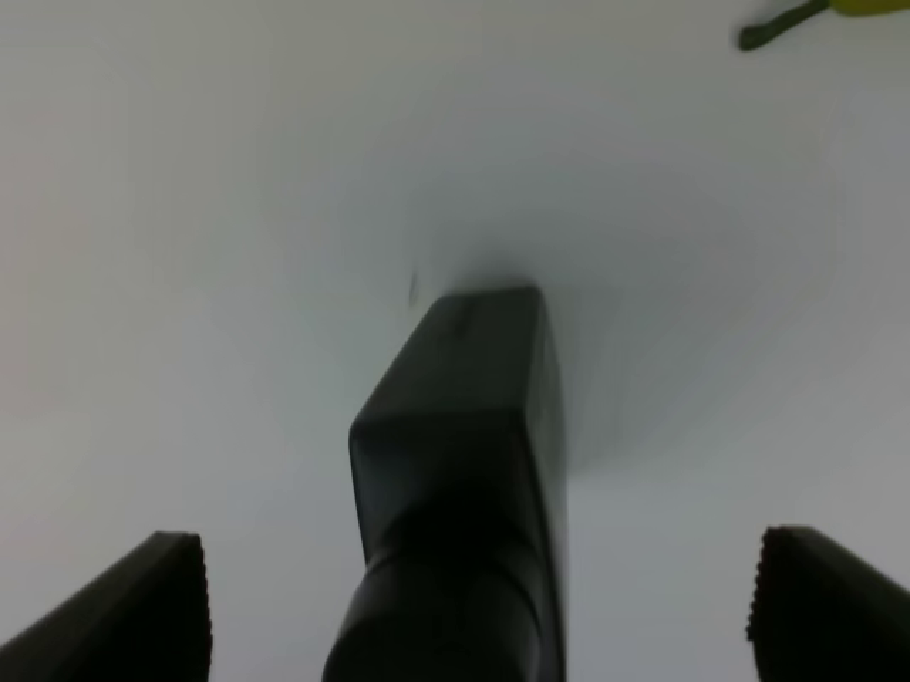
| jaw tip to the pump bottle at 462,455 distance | 1 inch |
